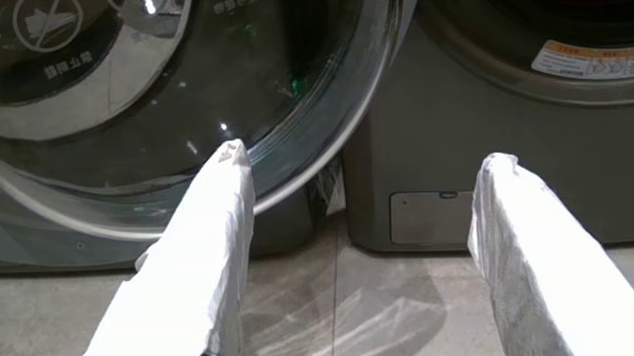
### Looking at this photo, what's the depth of the point at x=116, y=189, in centimeters?
54.9 centimeters.

### Is the point at x=384, y=173 or the point at x=44, y=185 the nearer one?
The point at x=44, y=185.

### The point at x=16, y=127: less than 40 centimeters from camera?
Nope.

### Where along the depth axis is the point at x=356, y=225, counting from the camera, in centimeters?
96.6 centimeters.

### depth of the point at x=29, y=295
Give it in centimeters.
101.5 centimeters.

### What's the distance from my viewpoint to the point at x=290, y=271, in centimeters?
99.5 centimeters.

